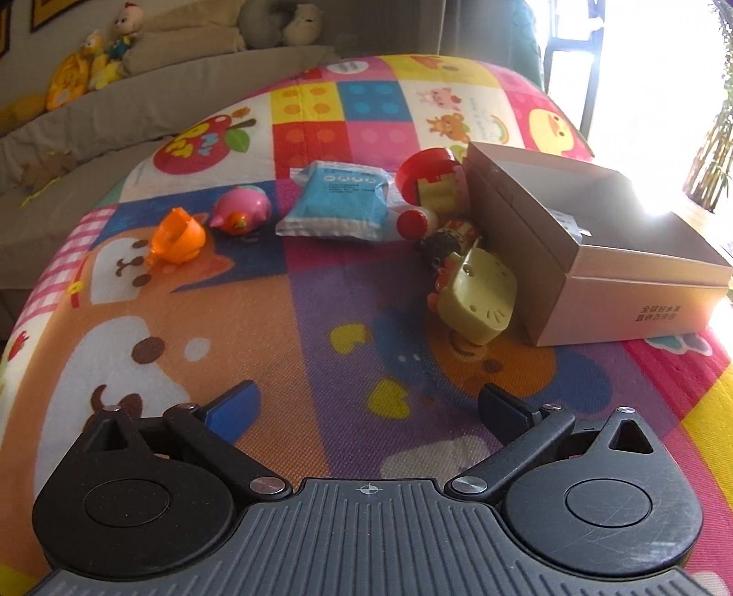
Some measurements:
Q: Range to the red round lid @ 413,224? [centimeters] No need to be exact. Write numbers in words.
A: Twenty-three centimetres.
Q: Determine whether the red round lid @ 413,224 is narrower than 4.9 centimetres.
A: Yes.
Q: Can you estimate how far the red round lid @ 413,224 is from the pink plastic pig toy @ 243,210? [centimeters] No need to be exact. Write numbers in words.
A: Thirteen centimetres.
